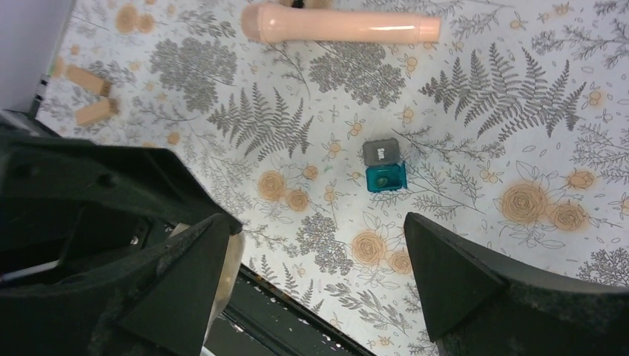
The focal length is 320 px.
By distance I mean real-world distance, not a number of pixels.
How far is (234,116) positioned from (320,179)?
0.151 m

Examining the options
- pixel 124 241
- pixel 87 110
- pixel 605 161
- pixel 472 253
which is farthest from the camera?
pixel 87 110

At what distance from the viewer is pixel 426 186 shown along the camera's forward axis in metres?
0.362

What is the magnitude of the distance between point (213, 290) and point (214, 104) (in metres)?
0.367

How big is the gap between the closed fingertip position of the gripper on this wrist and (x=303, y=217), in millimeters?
261

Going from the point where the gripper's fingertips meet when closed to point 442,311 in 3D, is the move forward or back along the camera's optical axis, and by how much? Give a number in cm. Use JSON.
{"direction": "back", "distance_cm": 4.3}

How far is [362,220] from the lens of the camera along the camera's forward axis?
0.385 meters

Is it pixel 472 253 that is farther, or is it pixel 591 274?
pixel 591 274

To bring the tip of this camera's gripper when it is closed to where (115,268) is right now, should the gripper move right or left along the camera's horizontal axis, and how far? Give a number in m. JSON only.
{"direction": "left", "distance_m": 0.054}

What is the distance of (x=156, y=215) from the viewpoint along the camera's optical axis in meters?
0.182

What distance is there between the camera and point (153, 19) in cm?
48.4

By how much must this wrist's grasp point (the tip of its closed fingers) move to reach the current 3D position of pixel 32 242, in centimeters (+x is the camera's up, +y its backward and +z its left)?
(-1.4, -1.9, 15.1)

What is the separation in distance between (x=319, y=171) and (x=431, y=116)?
14.6 centimetres

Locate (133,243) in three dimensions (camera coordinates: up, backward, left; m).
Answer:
(-0.047, -0.243, 0.140)

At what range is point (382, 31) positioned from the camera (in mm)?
353

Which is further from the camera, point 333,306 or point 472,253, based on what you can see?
point 333,306

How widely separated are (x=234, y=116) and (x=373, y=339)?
336 mm

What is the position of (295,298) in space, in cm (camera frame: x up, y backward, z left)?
(-15.0, -41.2, 2.8)

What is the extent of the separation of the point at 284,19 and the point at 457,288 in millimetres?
364

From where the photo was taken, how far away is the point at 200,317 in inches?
4.58

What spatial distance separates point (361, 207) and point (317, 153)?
3.39 inches

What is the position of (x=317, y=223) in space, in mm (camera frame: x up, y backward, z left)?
(-52, -402, 0)

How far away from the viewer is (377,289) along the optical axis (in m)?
0.379

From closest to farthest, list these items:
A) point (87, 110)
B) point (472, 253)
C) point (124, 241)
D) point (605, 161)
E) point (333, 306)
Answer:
1. point (472, 253)
2. point (124, 241)
3. point (605, 161)
4. point (333, 306)
5. point (87, 110)

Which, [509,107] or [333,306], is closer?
[509,107]

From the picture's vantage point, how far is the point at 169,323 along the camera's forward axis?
0.093 m

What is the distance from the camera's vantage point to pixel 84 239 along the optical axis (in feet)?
0.652
